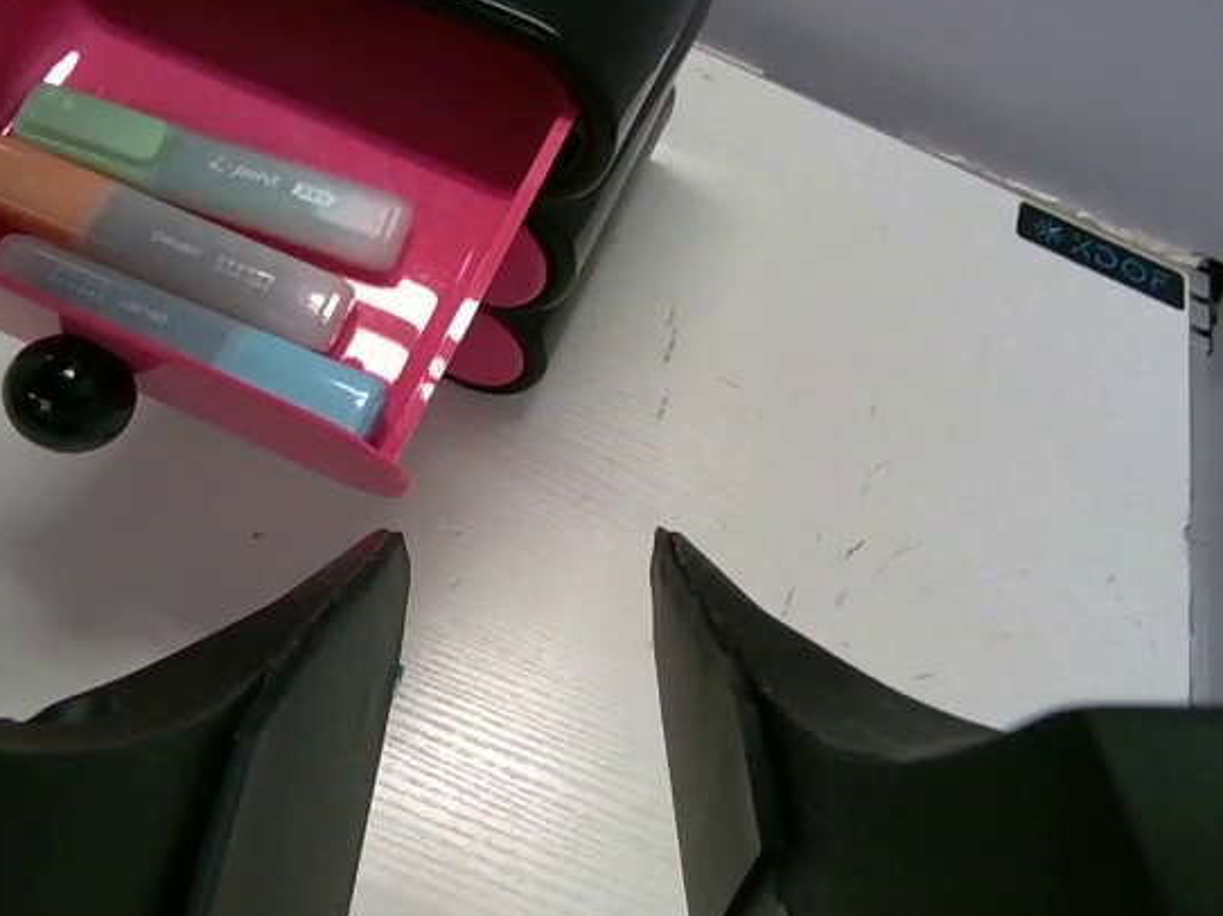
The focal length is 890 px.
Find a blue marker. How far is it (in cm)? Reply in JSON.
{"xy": [294, 380], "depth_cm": 23.4}
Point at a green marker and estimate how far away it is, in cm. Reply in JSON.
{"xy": [204, 168], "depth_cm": 25.6}
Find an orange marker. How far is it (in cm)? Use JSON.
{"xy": [136, 240], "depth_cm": 24.6}
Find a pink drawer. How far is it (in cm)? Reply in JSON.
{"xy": [294, 59], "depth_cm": 27.6}
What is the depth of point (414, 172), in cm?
28.0
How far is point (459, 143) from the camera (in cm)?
27.8
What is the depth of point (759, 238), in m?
0.48
